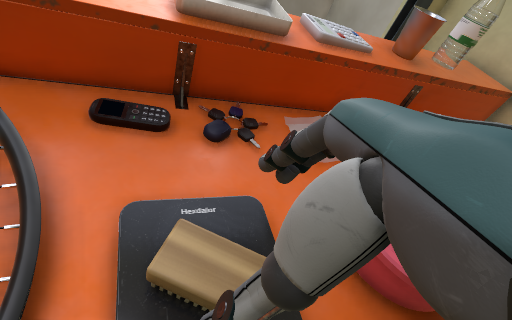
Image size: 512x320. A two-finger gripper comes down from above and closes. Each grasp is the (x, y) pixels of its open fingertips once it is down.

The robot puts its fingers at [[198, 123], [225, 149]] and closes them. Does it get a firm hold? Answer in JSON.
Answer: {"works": true}

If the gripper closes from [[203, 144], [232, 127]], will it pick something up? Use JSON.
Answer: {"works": true}

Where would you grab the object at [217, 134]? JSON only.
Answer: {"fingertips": [[204, 122], [232, 145]]}

